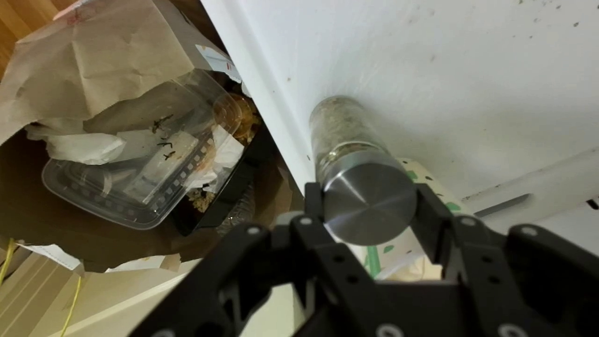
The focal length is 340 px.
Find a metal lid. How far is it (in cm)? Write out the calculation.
Pixel: (368, 188)
Opposite edges: (369, 150), (369, 245)
Size in pixels = 245 − 150 = 95 px
Physical size ≈ 4.3 cm
Depth = focal length × physical size ÷ size in pixels = 340 × 4.3 ÷ 95 = 15.4 cm
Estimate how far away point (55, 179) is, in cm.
39.4
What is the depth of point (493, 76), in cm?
24.1
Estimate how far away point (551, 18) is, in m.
0.225
